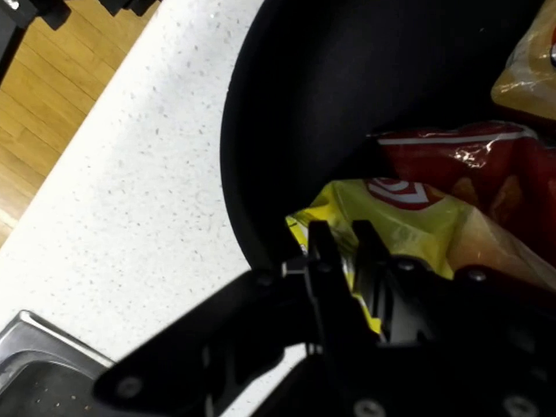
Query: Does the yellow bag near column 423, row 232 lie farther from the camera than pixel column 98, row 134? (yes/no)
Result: no
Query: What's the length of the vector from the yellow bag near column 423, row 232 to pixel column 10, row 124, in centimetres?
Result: approx. 130.0 centimetres
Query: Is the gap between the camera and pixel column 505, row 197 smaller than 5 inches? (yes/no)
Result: no
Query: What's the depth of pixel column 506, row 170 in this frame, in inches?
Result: approx. 8.4 inches
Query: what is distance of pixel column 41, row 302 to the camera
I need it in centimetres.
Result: approx. 36.5 centimetres
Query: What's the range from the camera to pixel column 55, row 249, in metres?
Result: approx. 0.332 metres
